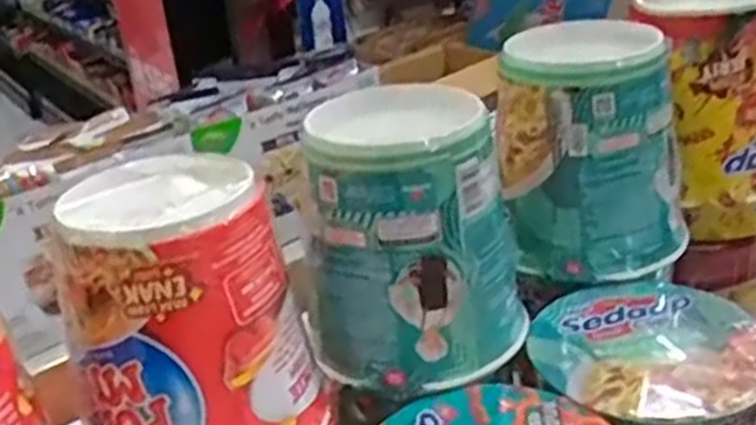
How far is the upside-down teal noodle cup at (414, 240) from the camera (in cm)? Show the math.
Edge pixels: (414, 83), (414, 396)
Real span ≈ 14.2 cm
Span in the image = 396 − 83 = 313 px
Focal length ≈ 890 px
Distance = focal length × real span / span in the image = 890 × 14.2 / 313 = 40.4 cm
